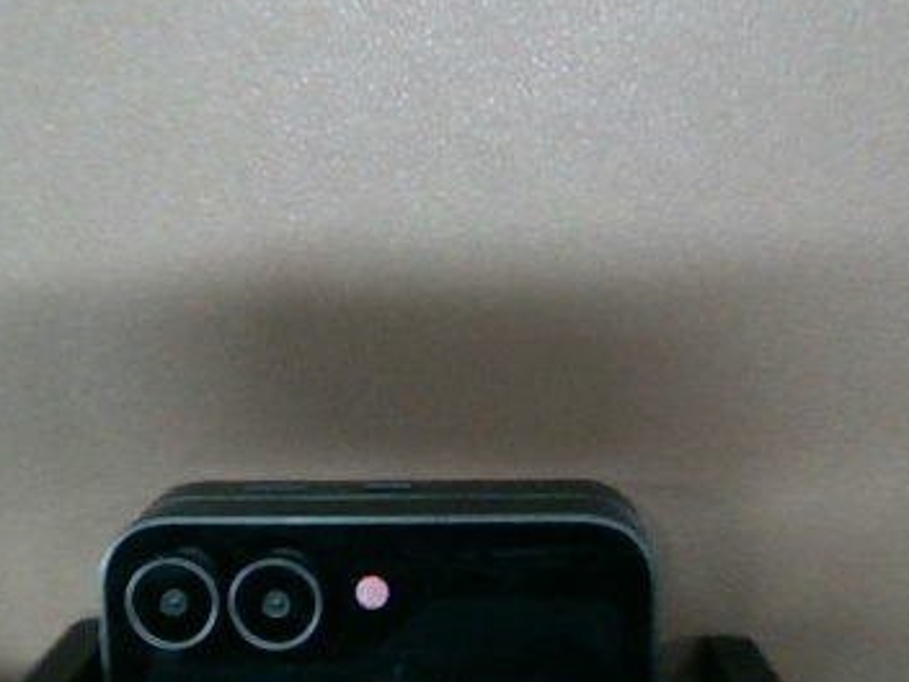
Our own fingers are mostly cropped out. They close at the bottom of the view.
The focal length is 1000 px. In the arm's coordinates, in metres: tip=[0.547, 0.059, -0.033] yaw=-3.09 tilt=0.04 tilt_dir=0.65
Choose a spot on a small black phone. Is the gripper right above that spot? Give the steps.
Small black phone: pixel (388, 680)
Going straight down, the gripper lands at: (417, 650)
Offset right in the image ≈ 0.001 m
Offset up in the image ≈ 0.015 m (measured in the arm's xy plane; from this camera angle, the point appears below the landing spot)
Image right, in the arm's axes = (cos(yaw), sin(yaw)) = (cos(-3.09), sin(-3.09)) = (-0.999, -0.052)
Image up, in the arm's axes = (-sin(yaw), cos(yaw)) = (0.052, -0.999)
Move = offset right × image right + offset up × image up = 0.001 × (-0.999, -0.052) + 0.015 × (0.052, -0.999) = (0.000, -0.015) m
Goal = tip + move = (0.547, 0.059) + (0.000, -0.015) = (0.547, 0.044) m
Distance to move = √(0.000² + (-0.015)²) = 0.015 m
Lined up (within 0.02 m)? 0.015 < 0.02, so yes
